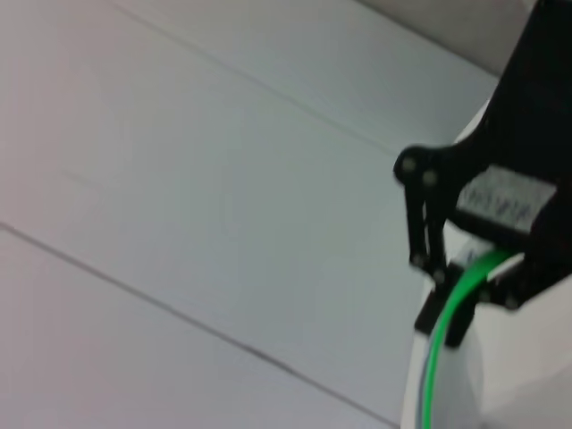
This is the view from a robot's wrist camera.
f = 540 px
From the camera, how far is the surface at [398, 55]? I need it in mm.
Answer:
Estimated at 748 millimetres.
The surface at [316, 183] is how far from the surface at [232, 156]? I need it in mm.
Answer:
Best guess: 97 millimetres.
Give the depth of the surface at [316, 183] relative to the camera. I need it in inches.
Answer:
Somewhere near 23.8 inches.
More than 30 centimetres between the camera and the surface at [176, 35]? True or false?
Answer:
True.
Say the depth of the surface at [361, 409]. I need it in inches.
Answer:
I'd estimate 19.1 inches.
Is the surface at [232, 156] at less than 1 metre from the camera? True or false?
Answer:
True.
